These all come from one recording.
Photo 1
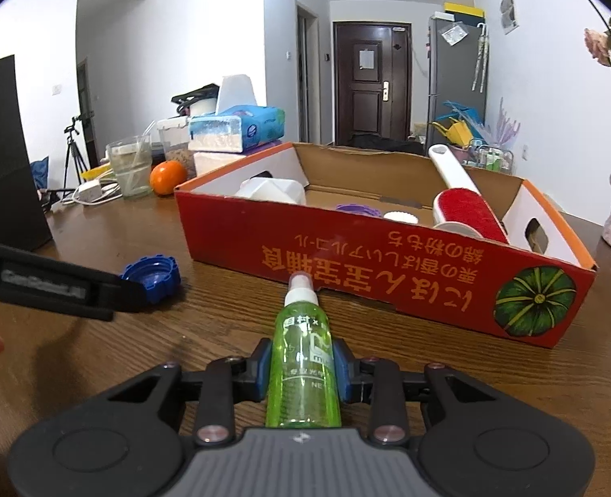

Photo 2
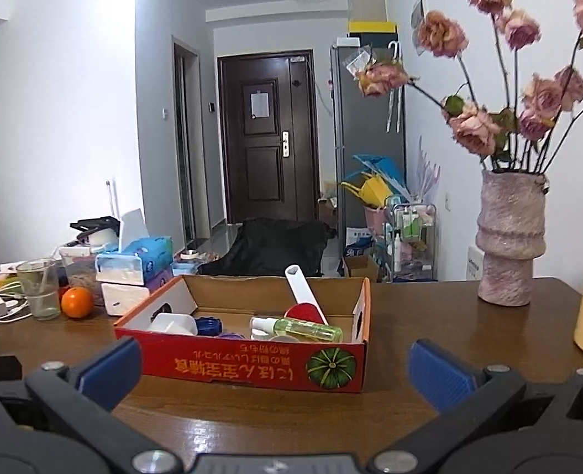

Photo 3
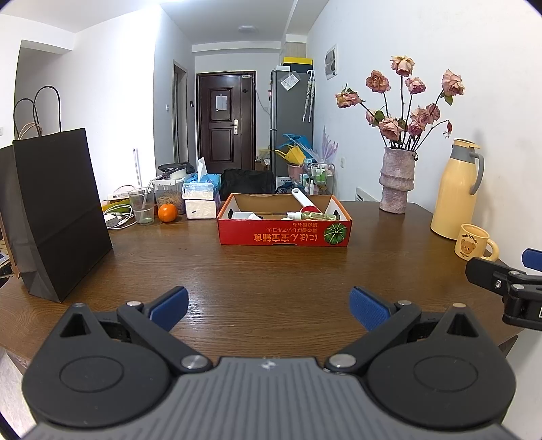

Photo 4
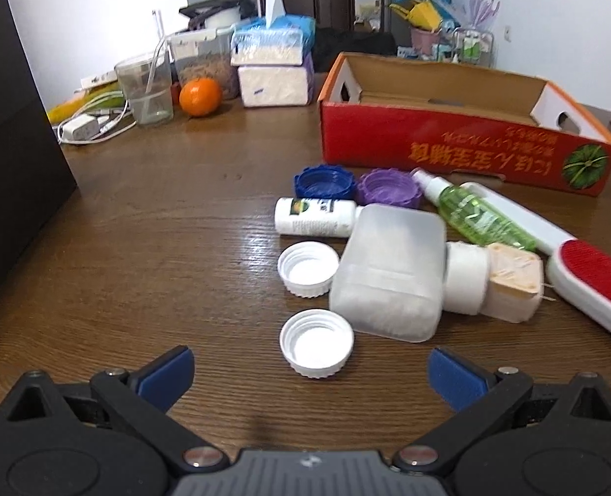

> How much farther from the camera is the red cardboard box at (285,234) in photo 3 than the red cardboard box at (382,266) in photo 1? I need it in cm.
42.3 cm
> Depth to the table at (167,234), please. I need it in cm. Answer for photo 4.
about 31.0 cm
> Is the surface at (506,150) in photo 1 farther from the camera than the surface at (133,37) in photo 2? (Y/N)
N
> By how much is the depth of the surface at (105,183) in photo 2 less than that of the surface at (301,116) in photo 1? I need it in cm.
46.6 cm
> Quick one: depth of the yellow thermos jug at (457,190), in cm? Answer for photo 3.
about 60.4 cm
